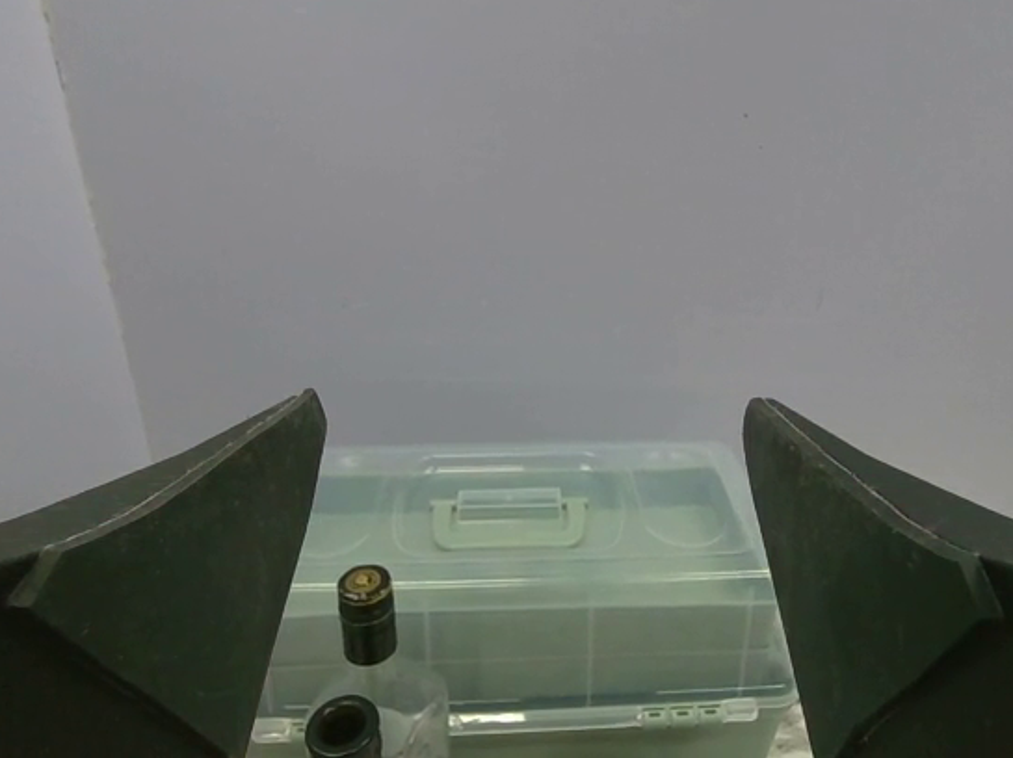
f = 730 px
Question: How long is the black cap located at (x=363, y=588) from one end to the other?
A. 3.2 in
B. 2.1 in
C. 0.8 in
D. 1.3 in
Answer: B. 2.1 in

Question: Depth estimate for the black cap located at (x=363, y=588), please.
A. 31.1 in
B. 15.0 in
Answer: B. 15.0 in

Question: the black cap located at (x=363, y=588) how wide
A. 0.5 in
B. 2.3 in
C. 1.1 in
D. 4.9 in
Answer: C. 1.1 in

